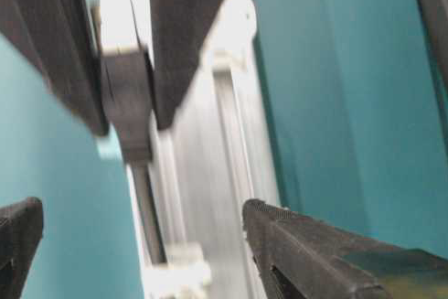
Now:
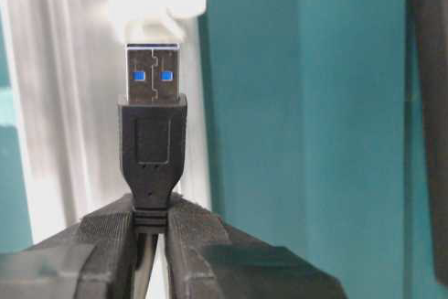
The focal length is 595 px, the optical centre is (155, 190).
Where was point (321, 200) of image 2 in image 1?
[386, 221]
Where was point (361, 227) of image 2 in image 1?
[429, 245]
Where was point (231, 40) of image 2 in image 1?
[289, 95]
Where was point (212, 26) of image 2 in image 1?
[272, 85]
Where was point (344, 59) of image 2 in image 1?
[384, 104]
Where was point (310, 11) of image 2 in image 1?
[349, 70]
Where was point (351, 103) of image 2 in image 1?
[397, 138]
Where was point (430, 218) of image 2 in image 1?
out of view
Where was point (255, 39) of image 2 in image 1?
[308, 93]
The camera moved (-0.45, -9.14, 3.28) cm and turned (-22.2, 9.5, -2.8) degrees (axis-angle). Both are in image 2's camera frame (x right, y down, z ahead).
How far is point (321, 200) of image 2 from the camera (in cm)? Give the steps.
Same point in image 1: (386, 221)
Lens distortion: small
Corrected for the turn = (386, 221) rotated by (22.2, -9.5, 2.8) degrees = (290, -4)
Parallax in y = -4 - 200 = -204 px
Pixels from centre = -4 - 190 = -194 px
Depth = (focal length * move down - pixels from centre * move ahead) / parallax = (595 * (-9.14) - (-194) * 3.28) / (-204) = (-5438.3 - (-636.32)) / (-204) = -4801.98 / (-204) = 23.5 cm
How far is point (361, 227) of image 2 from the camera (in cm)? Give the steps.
Same point in image 1: (429, 245)
Lens distortion: small
Corrected for the turn = (429, 245) rotated by (22.2, -9.5, 2.8) degrees = (326, 23)
Parallax in y = 23 - 227 = -204 px
Pixels from centre = 23 - 190 = -167 px
Depth = (focal length * move down - pixels from centre * move ahead) / parallax = (595 * (-9.14) - (-167) * 3.28) / (-204) = (-5438.3 - (-547.76)) / (-204) = -4890.54 / (-204) = 24.0 cm
